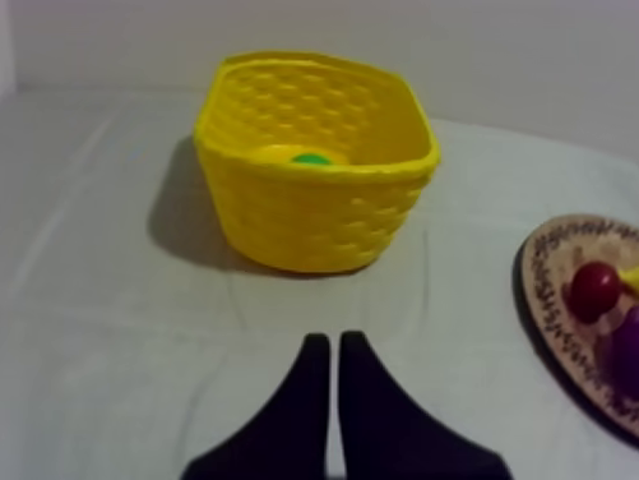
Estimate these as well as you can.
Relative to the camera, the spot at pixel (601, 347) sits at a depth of 15.0 inches.
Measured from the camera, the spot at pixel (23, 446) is 9.8 inches away.
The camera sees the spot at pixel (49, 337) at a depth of 12.6 inches.
